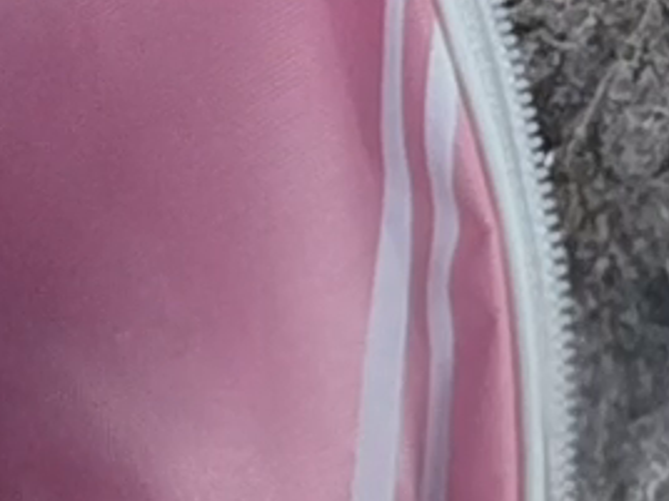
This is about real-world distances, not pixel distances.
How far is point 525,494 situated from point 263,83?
57 mm

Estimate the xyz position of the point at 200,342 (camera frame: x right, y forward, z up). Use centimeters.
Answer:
(-1.6, 9.9, -1.0)

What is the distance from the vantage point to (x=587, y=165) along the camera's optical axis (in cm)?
9.8

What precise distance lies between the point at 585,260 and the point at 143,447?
5.6 centimetres

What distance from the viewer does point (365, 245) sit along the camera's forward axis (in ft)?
0.322

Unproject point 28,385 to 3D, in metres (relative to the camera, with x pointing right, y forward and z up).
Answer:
(-0.038, 0.101, -0.016)

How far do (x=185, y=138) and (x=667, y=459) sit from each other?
6.9cm

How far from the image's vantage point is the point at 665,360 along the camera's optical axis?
9.3 centimetres

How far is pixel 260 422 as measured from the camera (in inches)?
3.81

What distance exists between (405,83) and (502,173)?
0.016 metres

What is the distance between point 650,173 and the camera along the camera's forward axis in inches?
3.82

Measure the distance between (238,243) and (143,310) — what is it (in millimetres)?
14

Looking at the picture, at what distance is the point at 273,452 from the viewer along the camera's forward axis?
0.096m

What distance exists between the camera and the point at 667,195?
0.096m

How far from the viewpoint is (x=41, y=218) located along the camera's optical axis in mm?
104

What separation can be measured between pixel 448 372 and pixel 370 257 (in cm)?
1.6

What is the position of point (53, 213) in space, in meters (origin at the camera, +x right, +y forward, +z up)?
(-0.035, 0.104, 0.005)

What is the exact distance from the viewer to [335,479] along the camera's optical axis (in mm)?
95
